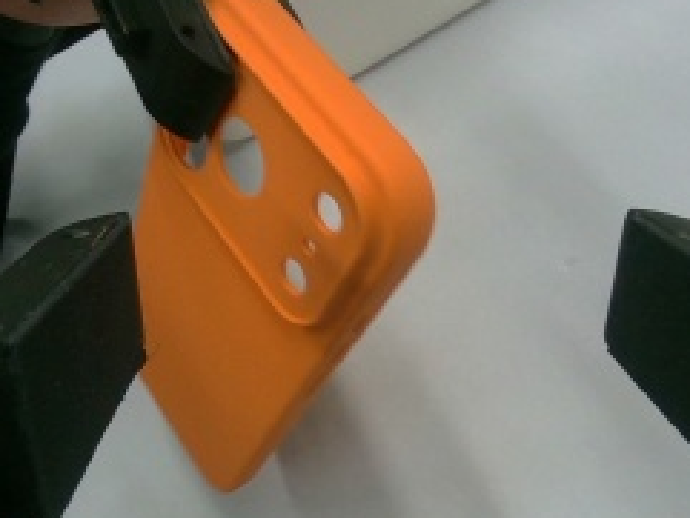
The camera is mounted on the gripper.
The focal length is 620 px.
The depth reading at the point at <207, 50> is 4.6 inches.
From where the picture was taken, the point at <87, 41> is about 19.8 inches away.
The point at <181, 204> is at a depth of 6.1 inches.
